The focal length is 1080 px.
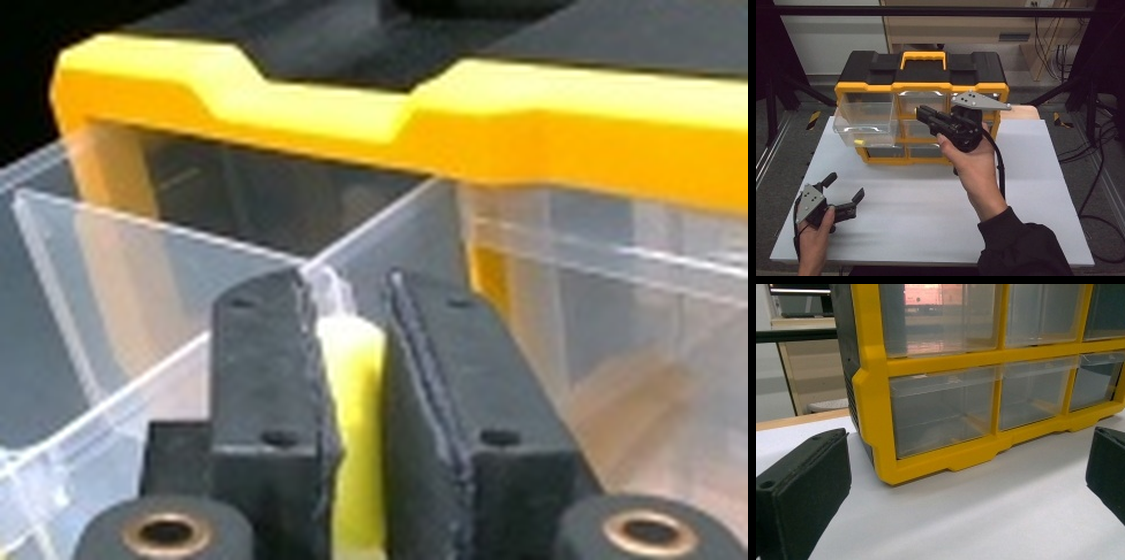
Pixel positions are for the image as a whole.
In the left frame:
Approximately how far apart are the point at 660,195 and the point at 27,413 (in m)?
0.18

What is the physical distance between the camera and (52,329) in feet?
0.94

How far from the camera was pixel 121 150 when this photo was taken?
11.38 inches

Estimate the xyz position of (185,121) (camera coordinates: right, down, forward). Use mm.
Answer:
(-45, -38, 253)

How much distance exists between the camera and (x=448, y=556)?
7.9 centimetres

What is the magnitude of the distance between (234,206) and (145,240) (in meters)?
0.07

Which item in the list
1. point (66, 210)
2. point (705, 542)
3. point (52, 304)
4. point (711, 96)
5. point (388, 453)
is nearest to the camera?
point (705, 542)

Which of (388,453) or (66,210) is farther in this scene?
(66,210)

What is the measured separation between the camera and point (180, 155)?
296 mm

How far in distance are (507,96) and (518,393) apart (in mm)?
111

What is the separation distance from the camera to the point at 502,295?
0.22 m

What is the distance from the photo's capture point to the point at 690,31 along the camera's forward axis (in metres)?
0.20

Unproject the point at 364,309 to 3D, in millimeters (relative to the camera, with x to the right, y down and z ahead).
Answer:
(-3, 6, 205)

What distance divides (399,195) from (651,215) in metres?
0.06

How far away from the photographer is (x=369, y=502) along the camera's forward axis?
0.330 ft

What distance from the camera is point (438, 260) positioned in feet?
0.71
